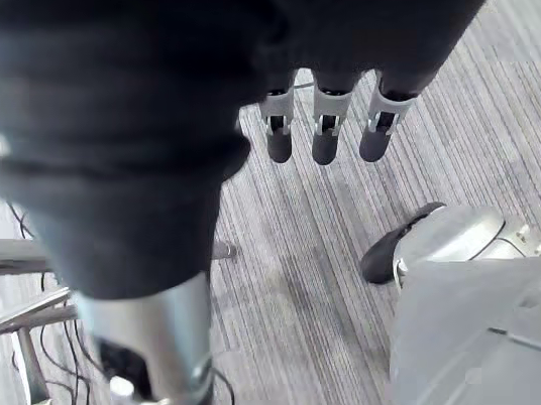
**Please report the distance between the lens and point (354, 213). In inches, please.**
approximately 22.8 inches

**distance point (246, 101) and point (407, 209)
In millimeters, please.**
approximately 550 millimeters

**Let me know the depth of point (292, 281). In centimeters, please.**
approximately 60.8 centimeters

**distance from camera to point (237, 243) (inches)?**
approximately 25.8 inches

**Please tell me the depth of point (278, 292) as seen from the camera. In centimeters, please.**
approximately 61.7 centimeters

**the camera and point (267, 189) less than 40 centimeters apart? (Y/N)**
N

